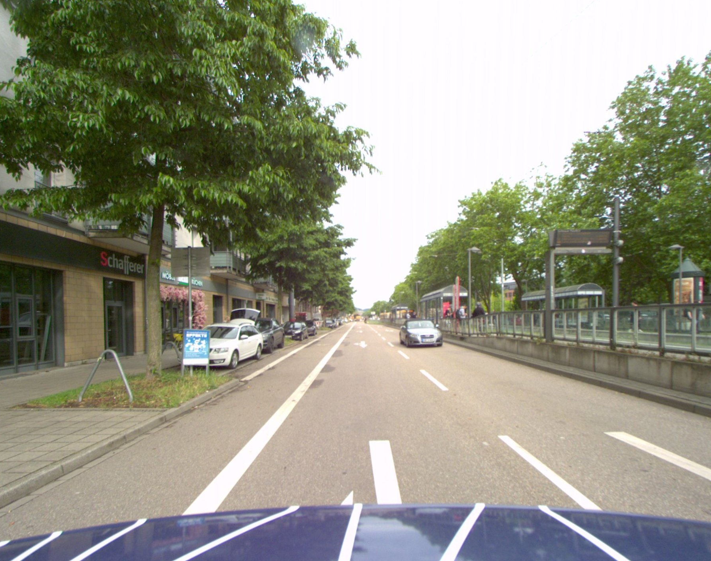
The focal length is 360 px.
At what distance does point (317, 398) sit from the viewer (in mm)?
7528

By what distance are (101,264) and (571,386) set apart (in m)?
14.7

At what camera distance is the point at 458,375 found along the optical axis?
386 inches

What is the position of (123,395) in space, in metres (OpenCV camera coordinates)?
(-4.20, 2.08, 6.34)

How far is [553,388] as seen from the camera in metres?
7.65

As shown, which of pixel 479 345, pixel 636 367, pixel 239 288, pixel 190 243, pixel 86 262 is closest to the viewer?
pixel 636 367

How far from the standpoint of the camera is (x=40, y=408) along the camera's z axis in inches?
249

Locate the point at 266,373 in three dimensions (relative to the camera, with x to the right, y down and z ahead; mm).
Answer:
(-2895, 3039, 11416)

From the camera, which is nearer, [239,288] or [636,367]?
[636,367]

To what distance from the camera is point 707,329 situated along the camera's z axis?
5.56 meters

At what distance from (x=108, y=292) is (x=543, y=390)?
1647cm

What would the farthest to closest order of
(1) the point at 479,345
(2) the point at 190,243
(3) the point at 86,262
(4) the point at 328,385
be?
(2) the point at 190,243 > (1) the point at 479,345 > (3) the point at 86,262 > (4) the point at 328,385

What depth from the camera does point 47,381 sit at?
934cm

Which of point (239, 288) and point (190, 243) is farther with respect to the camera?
point (239, 288)

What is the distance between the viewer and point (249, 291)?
2923cm

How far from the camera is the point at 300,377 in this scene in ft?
34.1

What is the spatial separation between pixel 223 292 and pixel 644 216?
110ft

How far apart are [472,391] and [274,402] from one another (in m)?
4.28

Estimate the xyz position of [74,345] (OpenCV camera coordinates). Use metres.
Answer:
(-8.80, 2.05, 11.20)

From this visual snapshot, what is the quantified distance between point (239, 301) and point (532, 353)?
2248cm

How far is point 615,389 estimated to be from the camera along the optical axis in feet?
22.0

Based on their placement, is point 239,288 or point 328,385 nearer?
point 328,385

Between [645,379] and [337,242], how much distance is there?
20.2 m
